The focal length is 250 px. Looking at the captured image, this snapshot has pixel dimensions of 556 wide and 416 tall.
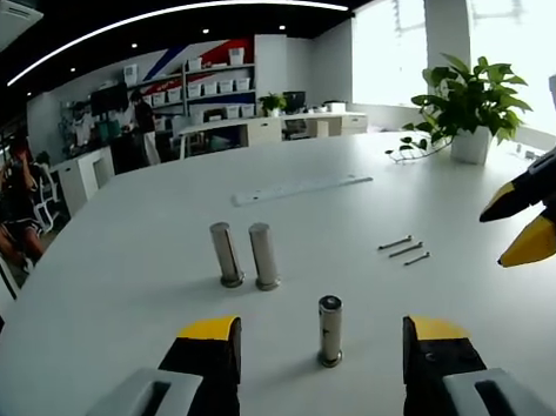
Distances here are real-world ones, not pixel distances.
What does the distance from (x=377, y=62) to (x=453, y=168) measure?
360.7 cm

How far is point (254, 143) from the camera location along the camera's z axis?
2.83 meters

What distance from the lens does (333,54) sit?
4335 millimetres

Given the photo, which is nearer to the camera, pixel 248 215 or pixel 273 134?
pixel 248 215

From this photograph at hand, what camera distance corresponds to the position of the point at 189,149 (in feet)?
13.13

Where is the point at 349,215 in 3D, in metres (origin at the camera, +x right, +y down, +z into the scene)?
(0.108, 0.012, 0.367)

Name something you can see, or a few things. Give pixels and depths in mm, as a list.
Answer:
- potted plant [460, 111]: 536 mm

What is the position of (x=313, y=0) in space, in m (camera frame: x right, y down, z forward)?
(0.452, -3.717, 3.286)

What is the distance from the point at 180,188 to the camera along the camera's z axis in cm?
58.1

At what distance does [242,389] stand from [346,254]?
0.19m

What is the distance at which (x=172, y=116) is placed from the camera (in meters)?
4.64

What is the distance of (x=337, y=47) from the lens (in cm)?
413.4

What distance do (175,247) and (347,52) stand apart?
191.19 inches

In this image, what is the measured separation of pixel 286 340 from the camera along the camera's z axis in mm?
180

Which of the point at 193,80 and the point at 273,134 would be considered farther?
the point at 193,80

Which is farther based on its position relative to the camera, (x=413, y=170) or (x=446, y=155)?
(x=446, y=155)

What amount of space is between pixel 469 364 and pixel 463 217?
13.94 inches

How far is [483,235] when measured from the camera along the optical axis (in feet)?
0.86
